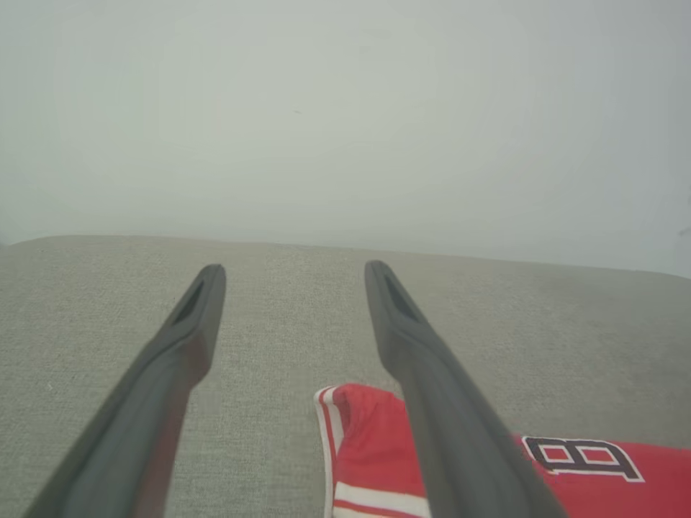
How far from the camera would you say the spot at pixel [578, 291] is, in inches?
19.1 inches
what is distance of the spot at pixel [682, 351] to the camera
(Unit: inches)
15.6 inches
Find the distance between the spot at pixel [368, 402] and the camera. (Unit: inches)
10.2 inches
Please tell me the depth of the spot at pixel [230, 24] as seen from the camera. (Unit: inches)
19.2 inches
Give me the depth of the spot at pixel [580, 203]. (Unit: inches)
28.1 inches
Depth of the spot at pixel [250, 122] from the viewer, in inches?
22.0 inches
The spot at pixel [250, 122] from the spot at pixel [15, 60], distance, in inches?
14.3 inches
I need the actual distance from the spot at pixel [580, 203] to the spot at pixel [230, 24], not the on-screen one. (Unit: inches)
27.5 inches
